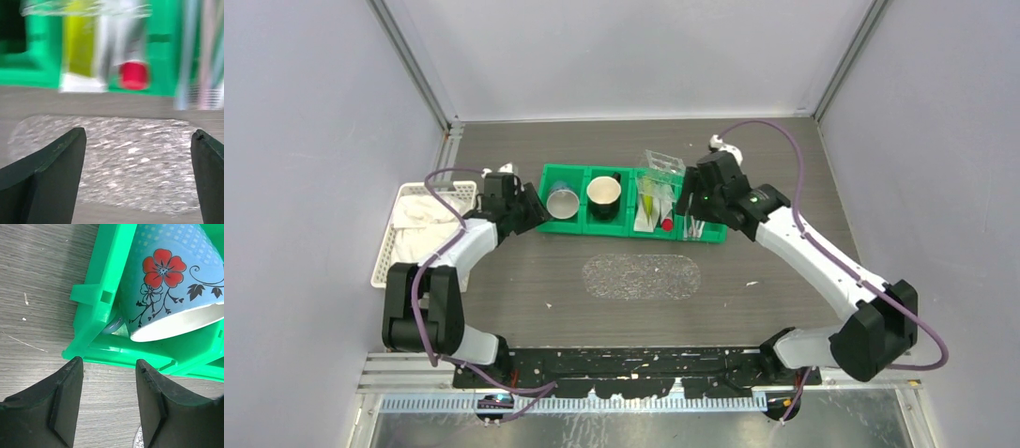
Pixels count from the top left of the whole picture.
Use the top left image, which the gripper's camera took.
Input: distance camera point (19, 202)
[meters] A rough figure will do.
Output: Depth: 0.08 m.
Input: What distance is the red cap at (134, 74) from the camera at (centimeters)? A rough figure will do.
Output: Approximately 25 cm.
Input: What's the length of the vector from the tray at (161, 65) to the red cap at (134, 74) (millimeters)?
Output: Straight line: 27 mm.
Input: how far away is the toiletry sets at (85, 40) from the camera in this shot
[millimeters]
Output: 250 mm from the camera.
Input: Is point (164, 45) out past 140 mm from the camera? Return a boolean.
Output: true
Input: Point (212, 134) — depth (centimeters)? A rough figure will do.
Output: I'd say 30 cm.
